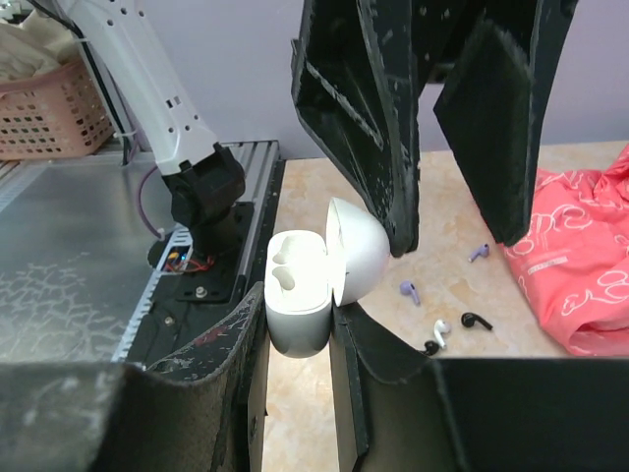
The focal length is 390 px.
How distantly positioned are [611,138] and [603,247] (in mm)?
483

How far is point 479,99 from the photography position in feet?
0.49

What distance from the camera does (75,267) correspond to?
0.54 meters

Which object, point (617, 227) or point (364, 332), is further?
point (617, 227)

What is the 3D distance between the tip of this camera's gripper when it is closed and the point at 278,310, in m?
0.04

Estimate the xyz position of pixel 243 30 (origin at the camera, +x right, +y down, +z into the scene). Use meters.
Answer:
(-0.120, -0.352, 0.646)

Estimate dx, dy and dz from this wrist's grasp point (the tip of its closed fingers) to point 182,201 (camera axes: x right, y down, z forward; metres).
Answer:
(-0.148, -0.064, 0.292)

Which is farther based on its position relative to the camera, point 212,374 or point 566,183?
point 566,183

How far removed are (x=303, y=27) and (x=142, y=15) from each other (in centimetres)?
33.6

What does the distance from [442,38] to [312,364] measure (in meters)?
0.33

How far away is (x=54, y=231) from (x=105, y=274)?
16.3 centimetres

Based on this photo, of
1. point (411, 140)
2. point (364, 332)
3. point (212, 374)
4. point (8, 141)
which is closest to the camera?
point (212, 374)

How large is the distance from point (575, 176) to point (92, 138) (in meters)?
0.85

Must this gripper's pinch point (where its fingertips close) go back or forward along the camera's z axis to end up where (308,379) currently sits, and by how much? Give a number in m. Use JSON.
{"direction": "forward", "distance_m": 0.244}

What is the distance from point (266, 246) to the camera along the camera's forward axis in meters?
0.56

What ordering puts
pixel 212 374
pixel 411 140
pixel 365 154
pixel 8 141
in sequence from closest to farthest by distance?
pixel 212 374, pixel 411 140, pixel 365 154, pixel 8 141

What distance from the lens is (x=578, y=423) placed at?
0.100 ft

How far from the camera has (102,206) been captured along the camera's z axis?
65.2 centimetres

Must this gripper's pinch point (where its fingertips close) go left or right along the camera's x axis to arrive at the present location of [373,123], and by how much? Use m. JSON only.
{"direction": "right", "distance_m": 0.024}

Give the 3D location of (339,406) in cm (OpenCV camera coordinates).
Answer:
(0.6, 4.3, 9.8)

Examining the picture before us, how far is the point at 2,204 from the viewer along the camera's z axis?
2.246ft

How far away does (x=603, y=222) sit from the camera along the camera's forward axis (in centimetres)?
40.4

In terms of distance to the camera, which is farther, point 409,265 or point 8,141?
point 8,141

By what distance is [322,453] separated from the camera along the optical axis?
339 millimetres

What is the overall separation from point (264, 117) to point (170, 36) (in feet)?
0.69

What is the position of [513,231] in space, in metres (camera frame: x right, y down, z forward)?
(0.071, -0.003, 0.137)

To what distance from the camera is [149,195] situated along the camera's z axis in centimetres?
66.7
